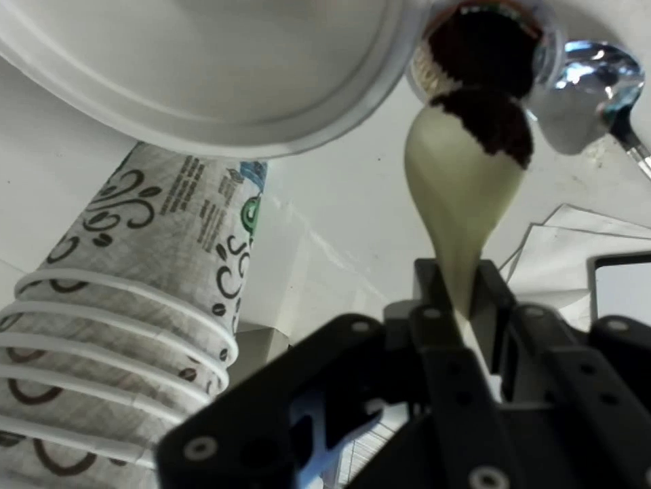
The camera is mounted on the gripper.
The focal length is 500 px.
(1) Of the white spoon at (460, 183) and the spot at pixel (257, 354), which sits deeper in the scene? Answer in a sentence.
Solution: Comparing the spot at pixel (257, 354) and the white spoon at (460, 183), the more distant object is the spot at pixel (257, 354).
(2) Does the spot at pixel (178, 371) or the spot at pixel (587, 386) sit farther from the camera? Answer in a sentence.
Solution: Of the spot at pixel (178, 371) and the spot at pixel (587, 386), the more distant from the viewpoint is the spot at pixel (178, 371).
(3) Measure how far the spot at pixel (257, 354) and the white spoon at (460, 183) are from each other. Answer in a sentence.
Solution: Between the spot at pixel (257, 354) and the white spoon at (460, 183), the distance is 353 millimetres.
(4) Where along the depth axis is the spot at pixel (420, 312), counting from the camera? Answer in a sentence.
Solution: Along the camera's viewing axis, the spot at pixel (420, 312) is 127 millimetres out.
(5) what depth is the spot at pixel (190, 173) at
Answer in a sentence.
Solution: In this image, the depth of the spot at pixel (190, 173) is roughly 217 millimetres.
